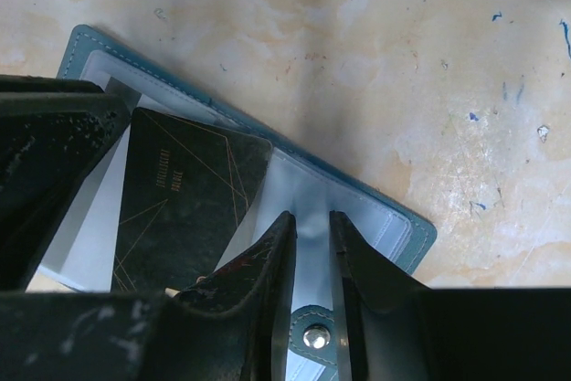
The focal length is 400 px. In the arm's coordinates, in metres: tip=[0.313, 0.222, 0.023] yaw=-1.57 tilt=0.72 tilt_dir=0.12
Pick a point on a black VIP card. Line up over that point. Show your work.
Black VIP card: at (196, 164)
Where the gripper would land: (315, 215)
Offset right in the picture ≈ -0.044 m
Offset up in the picture ≈ 0.021 m
Picture right, in the arm's axes = (cos(yaw), sin(yaw)) = (cos(-1.57), sin(-1.57)) = (0.001, -1.000)
Picture up, in the arm's axes = (-sin(yaw), cos(yaw)) = (1.000, 0.001)
Move = offset right · picture right + offset up · picture up = -0.044 · (0.001, -1.000) + 0.021 · (1.000, 0.001) = (0.021, 0.044) m
Target = tip + move = (0.313, 0.222) + (0.021, 0.044) = (0.334, 0.266) m
Length of the move = √(0.021² + 0.044²) = 0.049 m
Lined up to begin with (within 0.02 m)? 0.049 ≥ 0.02, so no
